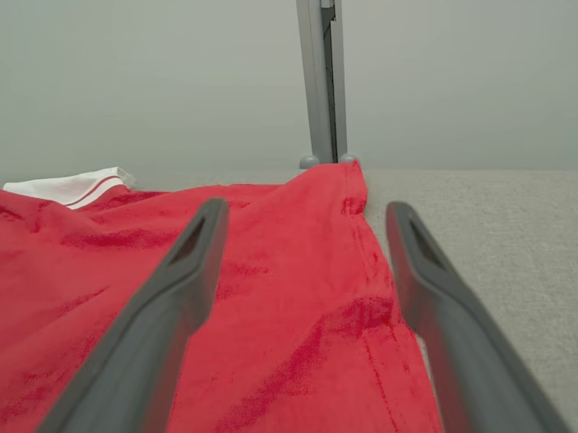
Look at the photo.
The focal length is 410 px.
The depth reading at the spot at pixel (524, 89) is 56.6 cm.
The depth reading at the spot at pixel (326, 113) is 67.2 cm.
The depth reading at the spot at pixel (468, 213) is 31.9 cm.
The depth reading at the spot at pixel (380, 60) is 59.4 cm.
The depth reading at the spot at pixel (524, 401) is 6.1 cm.
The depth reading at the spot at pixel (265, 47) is 62.4 cm.
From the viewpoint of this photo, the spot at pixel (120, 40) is 67.4 cm away.
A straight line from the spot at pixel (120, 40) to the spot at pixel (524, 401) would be 76.8 cm long.
